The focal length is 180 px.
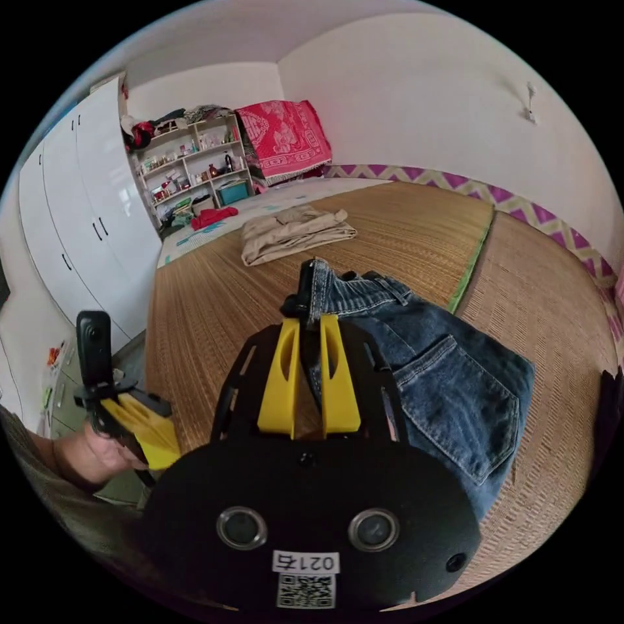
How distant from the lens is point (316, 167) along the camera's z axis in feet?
7.723

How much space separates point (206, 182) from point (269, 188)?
36.68 inches

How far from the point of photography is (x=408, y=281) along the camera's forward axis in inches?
18.26

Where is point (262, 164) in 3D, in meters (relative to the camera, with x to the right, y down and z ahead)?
(-0.674, -1.987, 1.981)

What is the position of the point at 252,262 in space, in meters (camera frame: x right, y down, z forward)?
(-0.208, -0.173, 0.616)

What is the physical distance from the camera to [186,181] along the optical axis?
1.917 meters

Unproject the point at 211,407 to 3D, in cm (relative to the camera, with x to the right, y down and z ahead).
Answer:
(-17.9, 16.8, 27.6)

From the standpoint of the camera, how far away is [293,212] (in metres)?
0.777

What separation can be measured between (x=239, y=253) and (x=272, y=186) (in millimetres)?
2166

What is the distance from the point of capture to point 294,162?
2134mm

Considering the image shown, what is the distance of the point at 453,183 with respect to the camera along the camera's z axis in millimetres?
1296

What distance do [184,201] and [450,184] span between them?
335.0cm

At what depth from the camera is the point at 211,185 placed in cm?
208.6

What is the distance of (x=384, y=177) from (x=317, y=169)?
3.670 feet

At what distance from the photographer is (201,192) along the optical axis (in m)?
2.111

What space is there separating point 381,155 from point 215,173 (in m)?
2.282

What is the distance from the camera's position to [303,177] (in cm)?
238.4
